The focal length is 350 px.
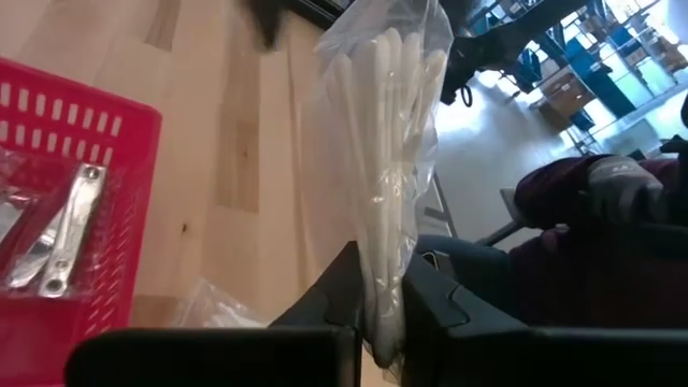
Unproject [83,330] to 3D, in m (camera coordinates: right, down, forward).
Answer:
(-0.134, 0.068, 0.176)

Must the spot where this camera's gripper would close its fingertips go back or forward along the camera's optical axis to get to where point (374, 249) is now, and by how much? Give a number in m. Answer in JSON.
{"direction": "back", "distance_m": 0.028}

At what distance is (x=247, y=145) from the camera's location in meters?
0.32

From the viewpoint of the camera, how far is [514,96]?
181.23 inches

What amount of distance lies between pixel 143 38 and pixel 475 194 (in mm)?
2422

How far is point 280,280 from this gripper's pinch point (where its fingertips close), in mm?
176

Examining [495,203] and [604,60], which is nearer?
[495,203]

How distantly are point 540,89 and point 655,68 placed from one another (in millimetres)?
1237

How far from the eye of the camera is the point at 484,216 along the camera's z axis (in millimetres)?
2352

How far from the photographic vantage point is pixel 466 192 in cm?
238.6

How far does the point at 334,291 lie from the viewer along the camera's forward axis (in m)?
0.07

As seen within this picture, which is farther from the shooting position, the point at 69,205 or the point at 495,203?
the point at 495,203

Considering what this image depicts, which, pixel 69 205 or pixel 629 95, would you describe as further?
pixel 629 95

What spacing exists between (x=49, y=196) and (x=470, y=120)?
11.066ft

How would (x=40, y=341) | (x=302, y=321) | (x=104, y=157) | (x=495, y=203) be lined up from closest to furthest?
(x=302, y=321), (x=40, y=341), (x=104, y=157), (x=495, y=203)

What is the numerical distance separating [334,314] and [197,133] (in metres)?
0.27

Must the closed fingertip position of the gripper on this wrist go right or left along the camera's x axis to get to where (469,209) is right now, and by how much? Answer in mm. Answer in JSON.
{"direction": "right", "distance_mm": 799}

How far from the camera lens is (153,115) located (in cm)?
20.7

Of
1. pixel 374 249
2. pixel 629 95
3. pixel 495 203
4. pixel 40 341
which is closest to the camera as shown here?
pixel 374 249

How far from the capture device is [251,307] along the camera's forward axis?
242 mm

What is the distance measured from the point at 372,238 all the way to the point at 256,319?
18.8 centimetres

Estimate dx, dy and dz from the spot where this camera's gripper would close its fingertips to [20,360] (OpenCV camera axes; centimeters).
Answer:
(-16.0, 5.6, 5.0)

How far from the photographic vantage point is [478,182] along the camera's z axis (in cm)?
260.6

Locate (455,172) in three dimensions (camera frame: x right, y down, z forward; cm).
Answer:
(77.2, -17.2, 246.5)

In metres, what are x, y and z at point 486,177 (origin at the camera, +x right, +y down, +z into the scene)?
(1.105, -0.149, 2.738)

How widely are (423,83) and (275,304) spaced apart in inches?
8.13

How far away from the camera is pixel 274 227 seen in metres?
0.29
